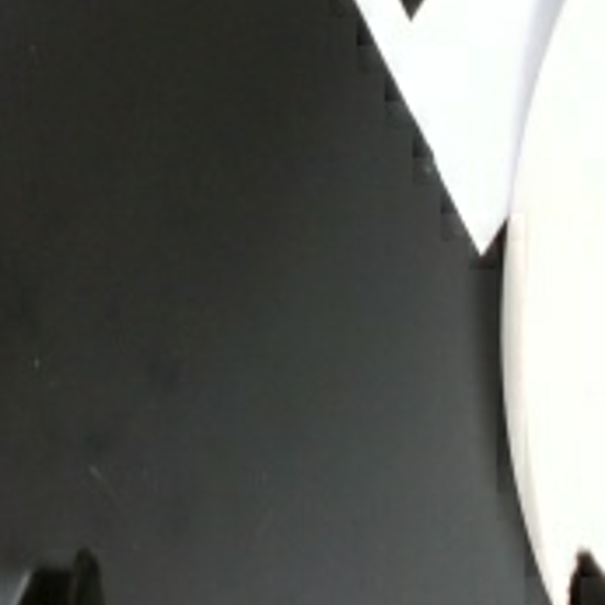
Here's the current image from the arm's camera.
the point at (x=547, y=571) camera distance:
7.4 in
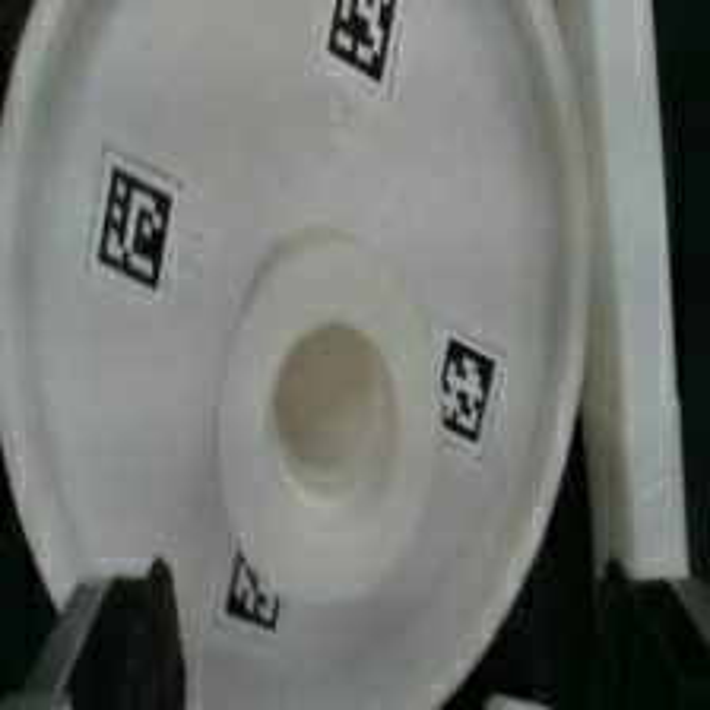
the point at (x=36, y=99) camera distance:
6.2 in
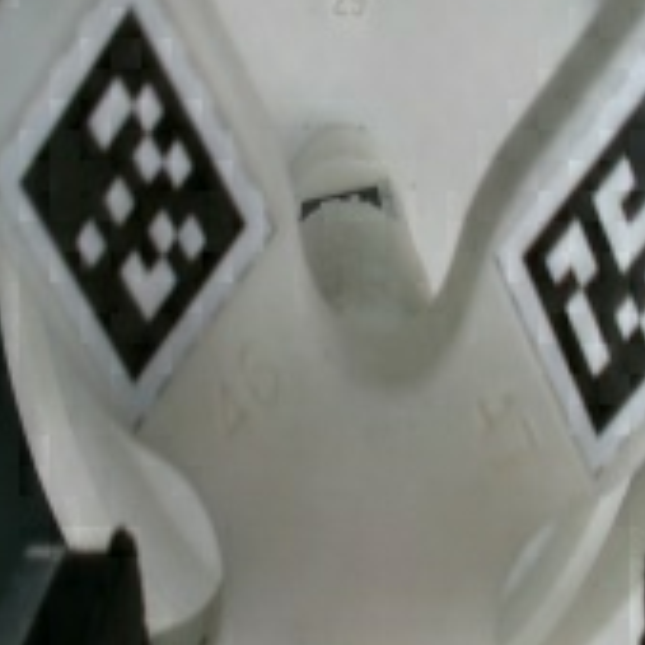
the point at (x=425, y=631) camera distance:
3.6 in
